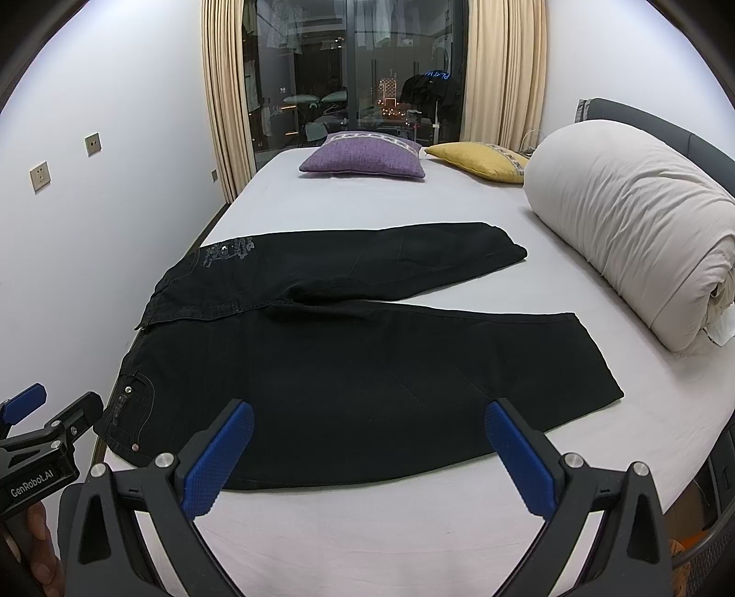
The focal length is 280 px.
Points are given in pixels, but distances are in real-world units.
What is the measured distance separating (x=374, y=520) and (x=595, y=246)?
2.186 ft

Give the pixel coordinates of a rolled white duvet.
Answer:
(633, 229)

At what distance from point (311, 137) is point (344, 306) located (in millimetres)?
3386

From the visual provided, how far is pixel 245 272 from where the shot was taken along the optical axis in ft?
1.510

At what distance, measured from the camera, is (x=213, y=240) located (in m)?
0.571

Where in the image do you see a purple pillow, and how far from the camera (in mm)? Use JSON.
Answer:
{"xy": [362, 155], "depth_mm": 864}

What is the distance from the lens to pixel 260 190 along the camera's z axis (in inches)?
31.70

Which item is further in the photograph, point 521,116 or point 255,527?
point 521,116

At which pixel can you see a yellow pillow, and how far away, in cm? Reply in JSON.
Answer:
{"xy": [483, 160], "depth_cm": 94.8}

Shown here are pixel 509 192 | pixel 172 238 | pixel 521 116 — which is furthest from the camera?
pixel 521 116

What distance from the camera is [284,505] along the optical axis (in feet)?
0.722

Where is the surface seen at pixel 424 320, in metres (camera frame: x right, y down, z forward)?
(0.079, 0.009, 0.399)

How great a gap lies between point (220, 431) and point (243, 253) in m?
0.492

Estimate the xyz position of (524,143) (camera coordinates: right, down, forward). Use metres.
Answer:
(1.823, -2.007, 2.495)

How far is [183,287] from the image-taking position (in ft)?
1.409

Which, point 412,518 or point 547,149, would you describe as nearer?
point 412,518

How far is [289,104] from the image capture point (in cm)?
264.9

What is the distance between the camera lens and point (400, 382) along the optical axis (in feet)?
1.065

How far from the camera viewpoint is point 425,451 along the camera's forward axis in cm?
26.4

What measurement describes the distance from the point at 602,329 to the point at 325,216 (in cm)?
66.3
